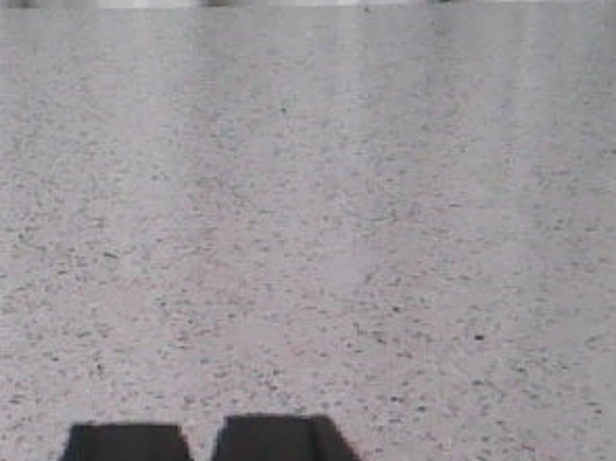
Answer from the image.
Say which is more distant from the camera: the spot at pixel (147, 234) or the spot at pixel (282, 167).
spot at pixel (282, 167)

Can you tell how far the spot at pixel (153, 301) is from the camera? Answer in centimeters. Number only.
33.1

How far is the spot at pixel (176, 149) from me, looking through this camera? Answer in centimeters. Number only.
45.5

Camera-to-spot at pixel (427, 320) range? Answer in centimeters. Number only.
33.1

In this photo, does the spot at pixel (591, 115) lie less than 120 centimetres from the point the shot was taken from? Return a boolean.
True

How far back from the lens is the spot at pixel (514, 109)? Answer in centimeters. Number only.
52.2

